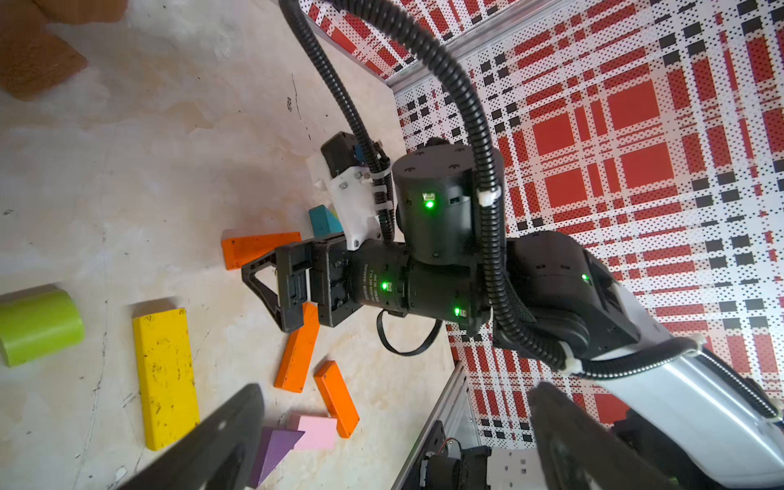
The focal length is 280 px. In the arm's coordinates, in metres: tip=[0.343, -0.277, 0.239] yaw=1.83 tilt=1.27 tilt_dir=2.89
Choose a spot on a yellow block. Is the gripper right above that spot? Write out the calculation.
Yellow block: at (170, 407)
Where the gripper would land: (144, 405)
Offset right in the image ≈ 0.015 m
Offset up in the image ≈ -0.002 m
Image right, in the arm's axes = (cos(yaw), sin(yaw)) = (cos(1.83), sin(1.83)) = (-0.256, 0.967)
Image up, in the arm's axes = (-sin(yaw), cos(yaw)) = (-0.967, -0.256)
Move = offset right × image right + offset up × image up = 0.015 × (-0.256, 0.967) + (-0.002) × (-0.967, -0.256) = (-0.002, 0.015) m
New position = tip + move = (0.343, -0.277) + (-0.002, 0.015) = (0.341, -0.262) m
Length of the move = √((-0.002)² + 0.015²) = 0.015 m
Lined up (within 0.02 m)? 0.015 < 0.02, so yes
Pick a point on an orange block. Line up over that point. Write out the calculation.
Orange block: at (330, 383)
Where the gripper would land: (144, 405)
Offset right in the image ≈ 0.182 m
Offset up in the image ≈ 0.022 m
Image right, in the arm's axes = (cos(yaw), sin(yaw)) = (cos(1.83), sin(1.83)) = (-0.256, 0.967)
Image up, in the arm's axes = (-sin(yaw), cos(yaw)) = (-0.967, -0.256)
Move = offset right × image right + offset up × image up = 0.182 × (-0.256, 0.967) + 0.022 × (-0.967, -0.256) = (-0.068, 0.170) m
New position = tip + move = (0.343, -0.277) + (-0.068, 0.170) = (0.275, -0.107) m
Length of the move = √((-0.068)² + 0.170²) = 0.183 m
Lined up to begin with (within 0.02 m)? 0.183 ≥ 0.02, so no
